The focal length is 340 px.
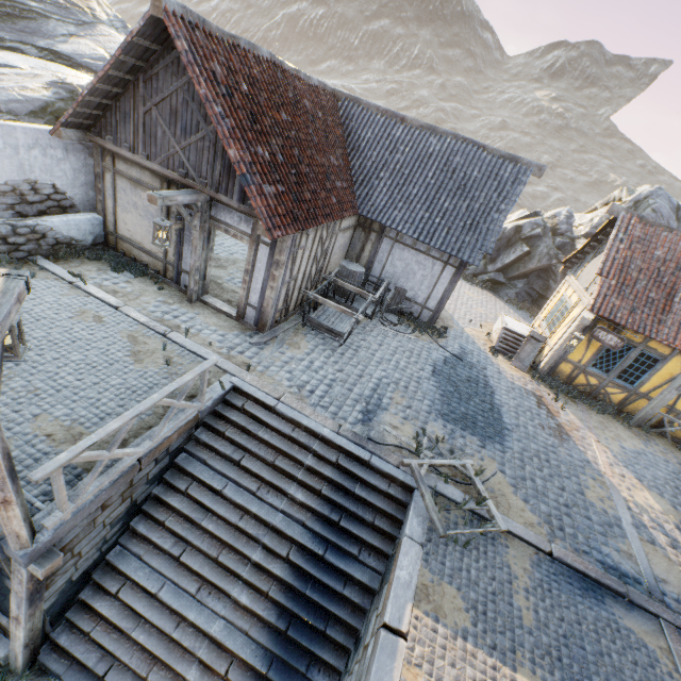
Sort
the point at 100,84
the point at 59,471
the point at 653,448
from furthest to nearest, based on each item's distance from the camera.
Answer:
the point at 653,448
the point at 100,84
the point at 59,471

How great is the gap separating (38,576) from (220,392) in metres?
3.65

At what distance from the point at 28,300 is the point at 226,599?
746 centimetres

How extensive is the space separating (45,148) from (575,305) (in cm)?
1635

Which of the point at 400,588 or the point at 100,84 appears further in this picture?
the point at 100,84

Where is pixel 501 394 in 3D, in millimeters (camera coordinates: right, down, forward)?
(5071, 1690, 10711)

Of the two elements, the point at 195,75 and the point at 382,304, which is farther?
the point at 382,304

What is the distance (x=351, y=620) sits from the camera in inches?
230

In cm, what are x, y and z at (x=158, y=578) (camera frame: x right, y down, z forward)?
(-325, 424, 607)

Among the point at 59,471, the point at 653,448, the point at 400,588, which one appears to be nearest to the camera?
the point at 59,471

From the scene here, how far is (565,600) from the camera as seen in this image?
19.2ft

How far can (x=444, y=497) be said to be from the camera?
6.80 metres

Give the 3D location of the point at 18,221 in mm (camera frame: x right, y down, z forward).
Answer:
(-7777, -2866, 8227)

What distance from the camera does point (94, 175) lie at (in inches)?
367

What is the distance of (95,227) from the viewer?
9555mm

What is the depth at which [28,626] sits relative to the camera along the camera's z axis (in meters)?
4.91

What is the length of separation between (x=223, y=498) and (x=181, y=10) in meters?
9.08

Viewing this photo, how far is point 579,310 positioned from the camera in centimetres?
1175

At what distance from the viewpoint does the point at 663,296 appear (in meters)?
10.8

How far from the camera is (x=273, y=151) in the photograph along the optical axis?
771 cm

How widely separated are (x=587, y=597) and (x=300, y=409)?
6.22m

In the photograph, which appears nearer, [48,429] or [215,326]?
[48,429]

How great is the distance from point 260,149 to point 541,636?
33.0 feet
